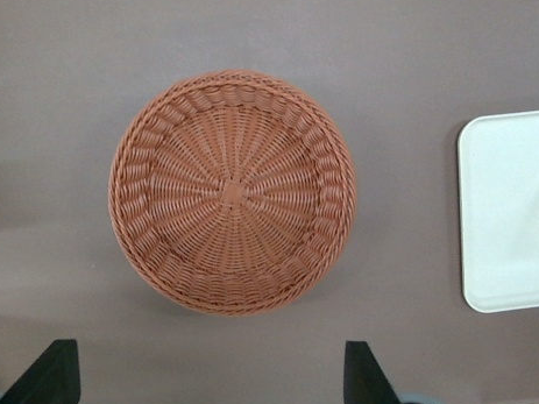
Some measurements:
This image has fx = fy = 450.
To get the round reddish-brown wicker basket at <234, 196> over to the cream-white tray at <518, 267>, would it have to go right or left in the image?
right

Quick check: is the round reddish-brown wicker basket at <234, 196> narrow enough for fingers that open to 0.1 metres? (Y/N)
N

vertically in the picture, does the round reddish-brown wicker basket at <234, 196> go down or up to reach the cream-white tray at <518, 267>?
down

